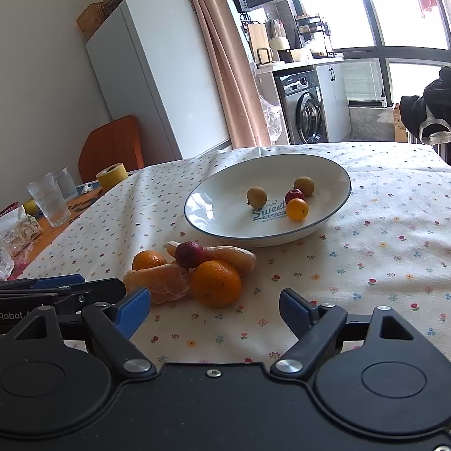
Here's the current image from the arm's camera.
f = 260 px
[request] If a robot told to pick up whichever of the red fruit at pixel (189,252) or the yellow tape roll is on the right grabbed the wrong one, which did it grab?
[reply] the yellow tape roll
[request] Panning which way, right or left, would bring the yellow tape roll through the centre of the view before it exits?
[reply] left
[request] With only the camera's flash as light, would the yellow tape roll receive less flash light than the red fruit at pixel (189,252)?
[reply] yes
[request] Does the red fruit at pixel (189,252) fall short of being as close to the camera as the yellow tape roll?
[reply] no
